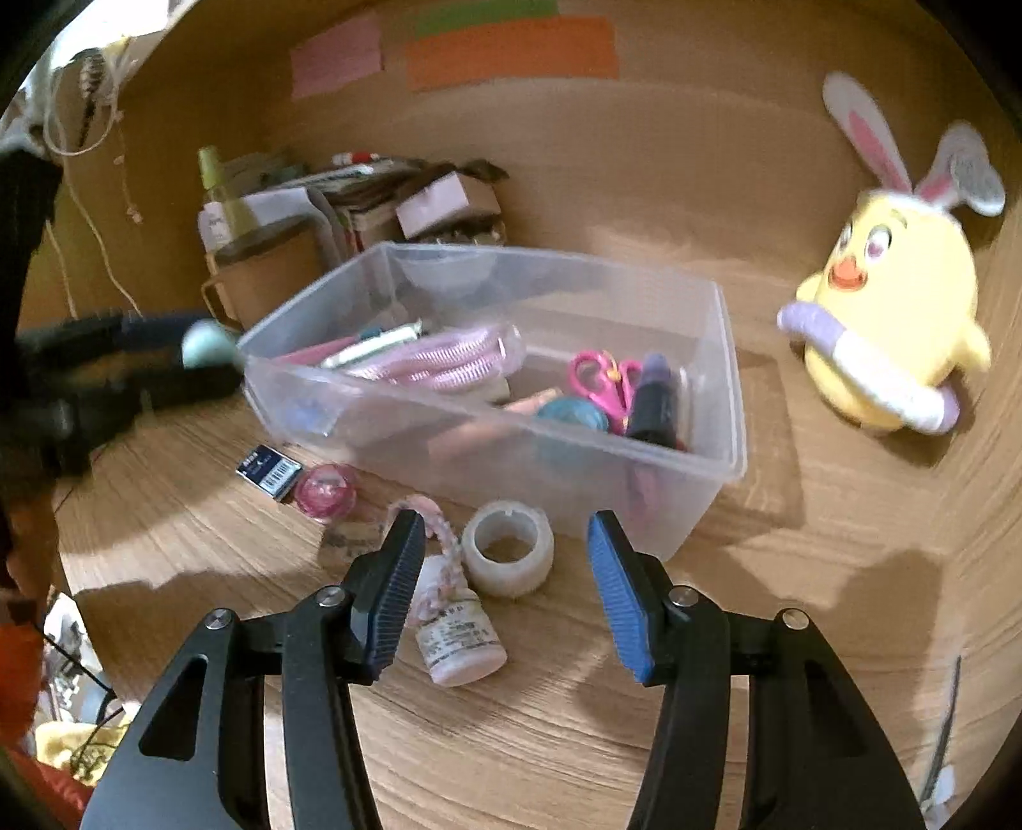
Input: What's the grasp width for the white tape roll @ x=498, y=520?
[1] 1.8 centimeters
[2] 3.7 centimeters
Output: 2
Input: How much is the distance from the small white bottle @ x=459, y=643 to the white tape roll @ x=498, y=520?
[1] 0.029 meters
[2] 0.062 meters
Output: 2
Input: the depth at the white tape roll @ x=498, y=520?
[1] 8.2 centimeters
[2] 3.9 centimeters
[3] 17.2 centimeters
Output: 3
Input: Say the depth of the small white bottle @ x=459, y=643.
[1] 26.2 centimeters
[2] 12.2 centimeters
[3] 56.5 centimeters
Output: 2
